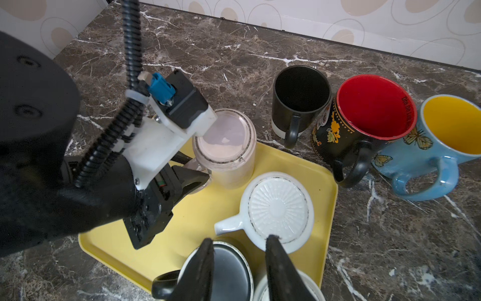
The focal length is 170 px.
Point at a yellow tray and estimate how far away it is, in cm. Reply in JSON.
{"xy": [209, 206], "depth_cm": 29.5}
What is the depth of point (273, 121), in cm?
32.2
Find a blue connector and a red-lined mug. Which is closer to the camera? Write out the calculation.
Blue connector: at (161, 89), depth ≈ 12.0 cm
Red-lined mug: at (369, 116), depth ≈ 29.3 cm
Comparison: 12.0 < 29.3
Closer: blue connector
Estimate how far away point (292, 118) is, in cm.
25.5
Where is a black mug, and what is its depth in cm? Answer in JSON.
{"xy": [301, 93], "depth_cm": 31.0}
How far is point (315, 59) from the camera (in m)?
0.42
